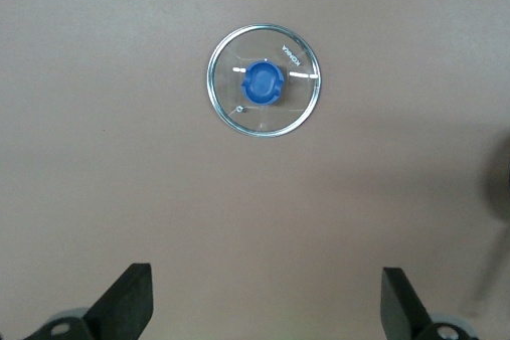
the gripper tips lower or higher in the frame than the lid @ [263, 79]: Lower.
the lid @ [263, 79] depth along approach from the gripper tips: 15.0 in.
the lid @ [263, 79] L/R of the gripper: Left.
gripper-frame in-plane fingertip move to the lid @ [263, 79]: Left 1.2 in / up 4.5 in.
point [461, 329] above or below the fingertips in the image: Below.
